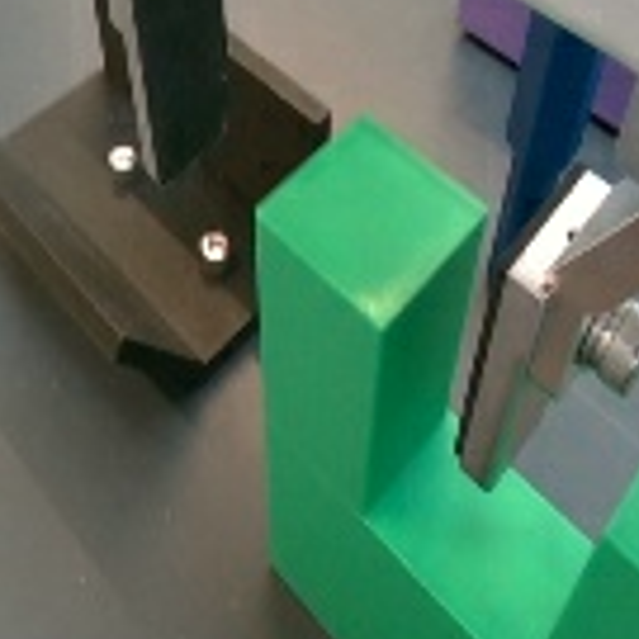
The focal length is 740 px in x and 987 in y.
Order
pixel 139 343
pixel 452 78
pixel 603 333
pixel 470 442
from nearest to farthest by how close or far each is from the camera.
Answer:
pixel 603 333, pixel 470 442, pixel 139 343, pixel 452 78

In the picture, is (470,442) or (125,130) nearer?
(470,442)

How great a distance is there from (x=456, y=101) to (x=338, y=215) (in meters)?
0.198

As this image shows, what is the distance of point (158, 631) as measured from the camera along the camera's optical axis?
19.6cm

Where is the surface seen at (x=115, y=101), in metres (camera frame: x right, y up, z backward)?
(-0.082, 0.065, -0.301)

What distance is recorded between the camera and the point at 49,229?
0.771ft

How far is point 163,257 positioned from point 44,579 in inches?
3.70

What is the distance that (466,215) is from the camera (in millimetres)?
134

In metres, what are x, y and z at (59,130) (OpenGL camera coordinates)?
(-0.102, 0.055, -0.292)

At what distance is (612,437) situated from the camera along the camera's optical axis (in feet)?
0.765

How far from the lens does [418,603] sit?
152 millimetres

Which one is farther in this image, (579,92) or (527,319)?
(579,92)

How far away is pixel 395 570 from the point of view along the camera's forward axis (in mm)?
153

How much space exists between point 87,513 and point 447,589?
0.381 ft

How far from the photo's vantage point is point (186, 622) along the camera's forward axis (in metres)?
0.197

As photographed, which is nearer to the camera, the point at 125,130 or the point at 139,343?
the point at 139,343

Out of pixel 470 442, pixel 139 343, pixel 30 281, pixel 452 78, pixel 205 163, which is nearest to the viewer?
pixel 470 442

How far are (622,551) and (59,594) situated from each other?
156 mm

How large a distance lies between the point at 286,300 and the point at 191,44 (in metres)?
0.041

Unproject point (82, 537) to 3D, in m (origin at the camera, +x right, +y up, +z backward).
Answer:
(-0.069, -0.048, -0.210)

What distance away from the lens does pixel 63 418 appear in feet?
0.757

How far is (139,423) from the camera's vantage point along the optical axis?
0.230 metres

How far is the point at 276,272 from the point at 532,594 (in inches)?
2.77
